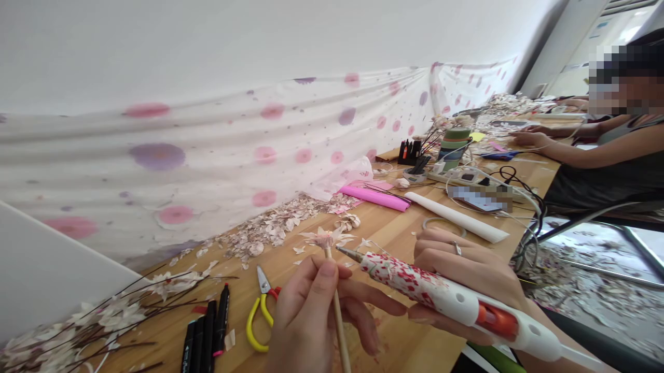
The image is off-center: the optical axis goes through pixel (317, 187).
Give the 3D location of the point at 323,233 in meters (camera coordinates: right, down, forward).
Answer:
(0.006, 0.058, 0.156)

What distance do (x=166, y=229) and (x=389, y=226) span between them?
0.64 m

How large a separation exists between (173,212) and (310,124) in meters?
0.54

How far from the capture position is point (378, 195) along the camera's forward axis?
577mm

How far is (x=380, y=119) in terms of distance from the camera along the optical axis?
78.0 centimetres

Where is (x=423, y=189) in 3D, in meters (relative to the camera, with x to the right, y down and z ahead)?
(0.399, 0.013, 0.616)

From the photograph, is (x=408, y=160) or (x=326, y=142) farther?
(x=408, y=160)

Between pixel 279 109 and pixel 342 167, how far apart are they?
40.2cm

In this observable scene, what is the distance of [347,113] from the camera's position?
636 millimetres

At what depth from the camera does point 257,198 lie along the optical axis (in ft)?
1.93

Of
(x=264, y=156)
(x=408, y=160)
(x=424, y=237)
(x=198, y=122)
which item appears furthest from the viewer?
(x=408, y=160)

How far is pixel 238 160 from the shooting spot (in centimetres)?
48.1

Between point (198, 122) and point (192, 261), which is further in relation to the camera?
point (192, 261)

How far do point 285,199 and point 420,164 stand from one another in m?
0.58

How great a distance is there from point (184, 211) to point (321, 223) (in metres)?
0.40

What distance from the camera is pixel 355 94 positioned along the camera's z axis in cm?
61.8

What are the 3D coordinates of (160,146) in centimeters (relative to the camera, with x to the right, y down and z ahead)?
(-35.3, -12.3, 36.9)

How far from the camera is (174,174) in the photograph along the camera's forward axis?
1.345ft

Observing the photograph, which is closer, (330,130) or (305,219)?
(305,219)

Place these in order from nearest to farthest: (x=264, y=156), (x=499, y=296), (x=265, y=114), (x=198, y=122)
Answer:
(x=499, y=296), (x=198, y=122), (x=265, y=114), (x=264, y=156)

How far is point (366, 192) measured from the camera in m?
0.60

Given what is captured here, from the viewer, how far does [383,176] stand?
2.457 ft
